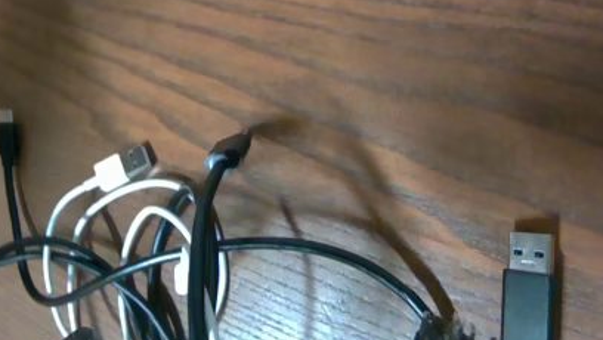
What's the depth of the spot at pixel (247, 314) in this frame?
A) 5.0 inches
B) 7.8 inches
Answer: B)
What's the depth of the spot at pixel (117, 255) in this frame?
A) 4.8 inches
B) 8.9 inches
Answer: B)
What's the depth of the spot at pixel (492, 73) in this frame?
A) 6.8 inches
B) 4.7 inches
Answer: A)
What's the depth of the spot at pixel (519, 49) in this frame?
A) 2.6 inches
B) 4.2 inches
C) 1.7 inches
D) 6.7 inches
Answer: D)
What's the depth of the spot at pixel (550, 244) in this frame?
A) 3.3 inches
B) 12.1 inches
C) 1.7 inches
D) 6.3 inches
Answer: D)
What's the depth of the spot at pixel (179, 157) in this frame?
A) 8.5 inches
B) 15.3 inches
C) 4.7 inches
Answer: A)
What's the depth to the spot at pixel (414, 89)?
A) 7.1 inches
B) 4.2 inches
C) 12.2 inches
D) 20.7 inches
Answer: A)
What's the 3D distance the spot at pixel (414, 89) to the spot at pixel (550, 244)?
A) 0.7 inches
B) 1.4 inches
C) 2.7 inches
D) 5.2 inches
Answer: C)
